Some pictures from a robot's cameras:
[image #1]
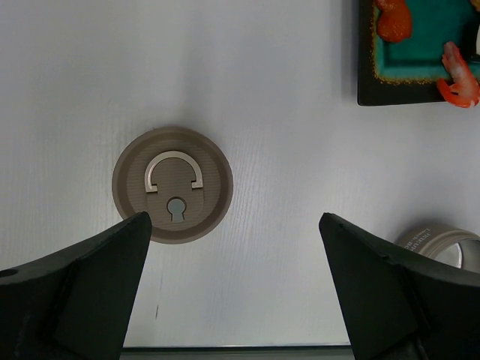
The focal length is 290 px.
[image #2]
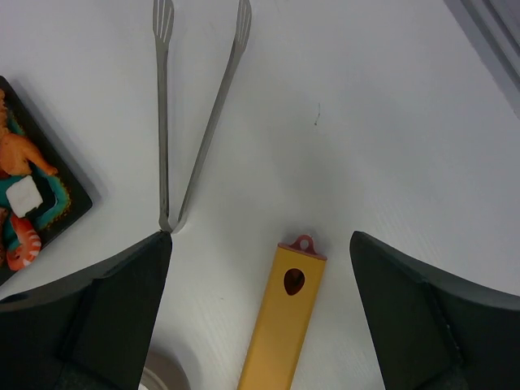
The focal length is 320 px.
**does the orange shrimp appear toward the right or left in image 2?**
left

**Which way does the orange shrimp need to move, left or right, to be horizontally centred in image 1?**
left

